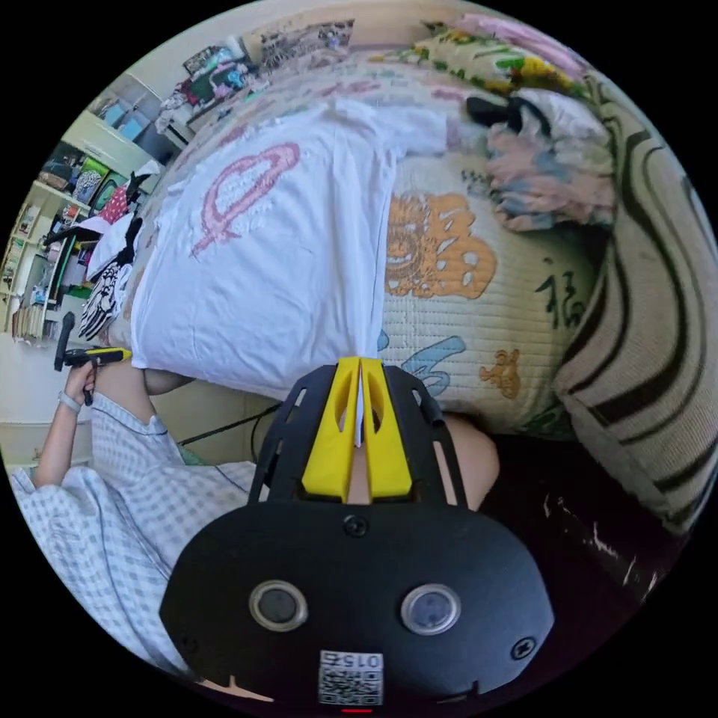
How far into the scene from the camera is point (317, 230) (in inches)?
10.37

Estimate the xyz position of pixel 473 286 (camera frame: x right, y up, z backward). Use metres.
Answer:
(0.141, 0.099, -0.231)

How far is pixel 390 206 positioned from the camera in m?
0.254

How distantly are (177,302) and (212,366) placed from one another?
0.176 m

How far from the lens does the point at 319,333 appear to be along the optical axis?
0.861ft

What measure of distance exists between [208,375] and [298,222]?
1.036ft

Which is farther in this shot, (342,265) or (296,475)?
(342,265)

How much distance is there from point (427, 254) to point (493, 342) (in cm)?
13.8

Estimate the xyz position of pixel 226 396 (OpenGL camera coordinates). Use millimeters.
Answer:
(-651, -149, -901)

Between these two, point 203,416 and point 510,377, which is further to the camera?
point 203,416

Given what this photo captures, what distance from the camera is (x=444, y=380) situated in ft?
0.760

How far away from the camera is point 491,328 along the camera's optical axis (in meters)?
0.226

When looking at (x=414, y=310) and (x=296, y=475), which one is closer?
(x=296, y=475)

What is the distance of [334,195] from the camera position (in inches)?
10.35

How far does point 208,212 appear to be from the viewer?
322 mm

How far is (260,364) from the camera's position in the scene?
0.294 metres

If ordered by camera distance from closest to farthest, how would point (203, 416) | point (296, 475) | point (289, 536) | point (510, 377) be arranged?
1. point (289, 536)
2. point (296, 475)
3. point (510, 377)
4. point (203, 416)

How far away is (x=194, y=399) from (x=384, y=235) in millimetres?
1226

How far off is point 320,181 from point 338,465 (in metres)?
0.406

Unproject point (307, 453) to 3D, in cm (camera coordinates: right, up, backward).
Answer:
(-1.8, -3.1, -6.8)

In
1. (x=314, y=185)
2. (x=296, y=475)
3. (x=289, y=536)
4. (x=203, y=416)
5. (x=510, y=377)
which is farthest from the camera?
(x=203, y=416)

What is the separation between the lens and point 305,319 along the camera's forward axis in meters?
0.262

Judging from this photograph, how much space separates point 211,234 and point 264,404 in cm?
71.4
